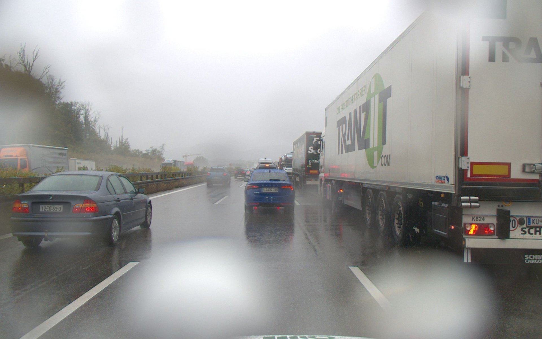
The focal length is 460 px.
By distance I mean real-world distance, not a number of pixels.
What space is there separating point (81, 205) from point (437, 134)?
5.77 meters

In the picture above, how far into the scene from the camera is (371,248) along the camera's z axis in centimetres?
617

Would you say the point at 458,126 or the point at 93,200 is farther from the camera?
the point at 93,200

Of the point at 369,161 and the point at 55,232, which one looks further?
the point at 369,161

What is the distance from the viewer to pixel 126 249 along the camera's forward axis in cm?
821

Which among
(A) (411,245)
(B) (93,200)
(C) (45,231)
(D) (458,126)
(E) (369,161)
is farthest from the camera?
(E) (369,161)

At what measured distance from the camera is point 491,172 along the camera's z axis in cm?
600

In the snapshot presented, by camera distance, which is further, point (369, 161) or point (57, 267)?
point (369, 161)

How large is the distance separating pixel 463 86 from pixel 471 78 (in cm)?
37

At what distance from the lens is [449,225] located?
607 centimetres

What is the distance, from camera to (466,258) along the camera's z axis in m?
5.81

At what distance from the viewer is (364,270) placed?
676 centimetres

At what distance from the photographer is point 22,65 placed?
10985 millimetres

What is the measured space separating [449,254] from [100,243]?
5.54m

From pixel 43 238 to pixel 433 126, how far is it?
250 inches

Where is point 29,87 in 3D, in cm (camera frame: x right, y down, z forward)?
(-595, -182, 1104)

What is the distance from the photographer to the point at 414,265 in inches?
248

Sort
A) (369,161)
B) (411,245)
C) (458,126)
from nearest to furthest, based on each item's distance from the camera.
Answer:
(458,126)
(411,245)
(369,161)

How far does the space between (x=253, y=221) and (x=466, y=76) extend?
32.9 feet

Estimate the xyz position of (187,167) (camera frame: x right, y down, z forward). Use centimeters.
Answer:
(-849, 12, 4420)

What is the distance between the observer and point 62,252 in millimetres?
7565

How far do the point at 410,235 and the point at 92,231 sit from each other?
5163mm

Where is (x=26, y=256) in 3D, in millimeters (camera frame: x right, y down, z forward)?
(-4064, 1391, 7452)
